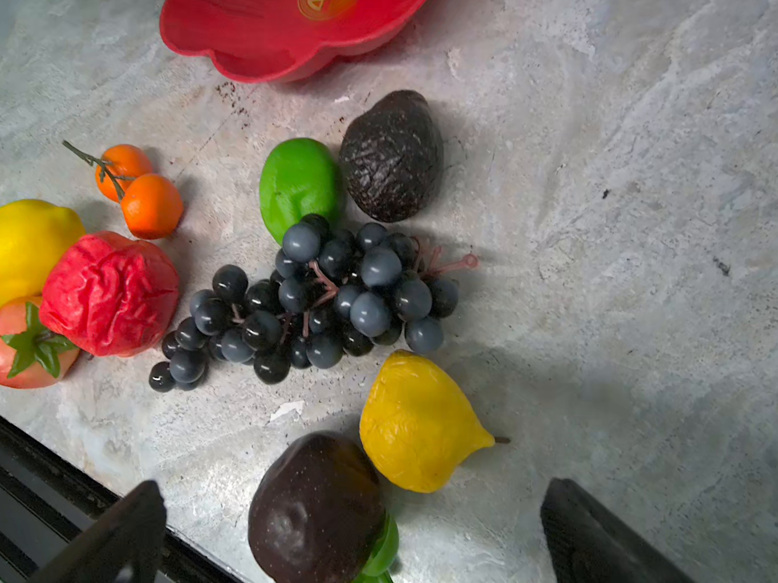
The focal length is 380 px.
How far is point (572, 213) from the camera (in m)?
0.209
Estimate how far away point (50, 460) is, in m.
0.270
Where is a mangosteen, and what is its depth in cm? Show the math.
Location: (316, 513)
Edges: (259, 486), (372, 542)
Apparent size = √((372 − 259)² + (542 − 486)²) = 126 px
Real size ≈ 5.1 cm
Distance = focal length × real size ÷ apparent size = 380 × 5.1 ÷ 126 = 15.4 cm
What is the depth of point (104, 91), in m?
0.371
